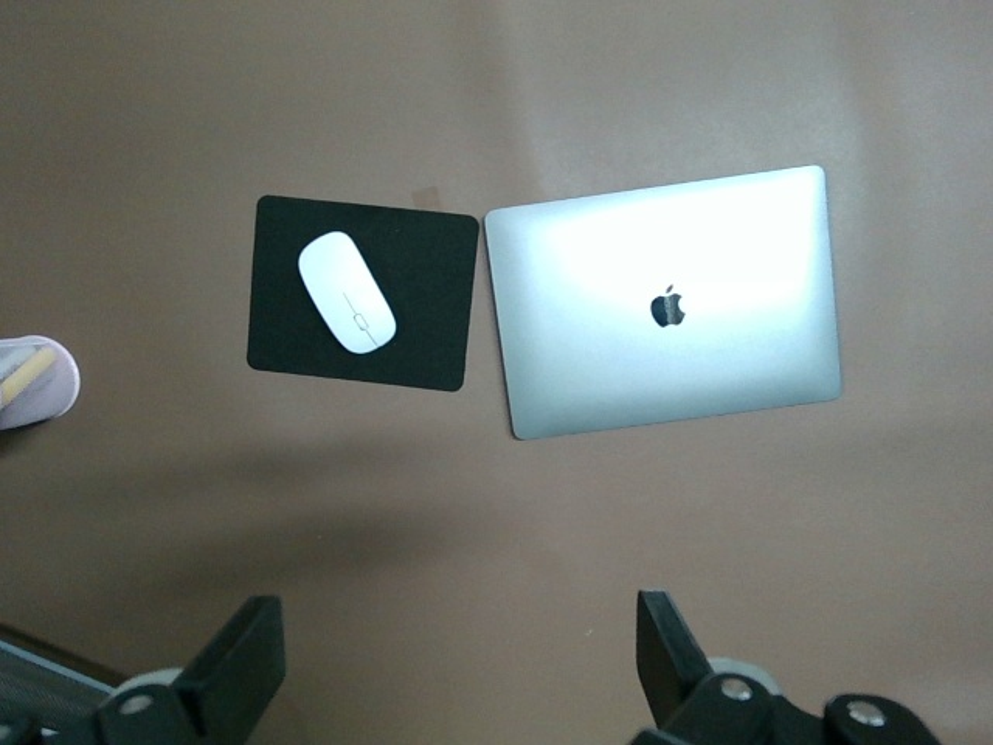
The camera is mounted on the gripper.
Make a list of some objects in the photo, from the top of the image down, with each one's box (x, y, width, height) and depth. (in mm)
silver laptop: [486, 166, 355, 273]; 542 mm
black mouse pad: [247, 196, 232, 195]; 552 mm
white computer mouse: [298, 231, 99, 123]; 535 mm

